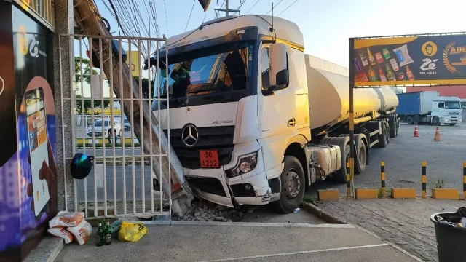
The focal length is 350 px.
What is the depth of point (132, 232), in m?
4.60
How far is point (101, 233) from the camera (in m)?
4.39
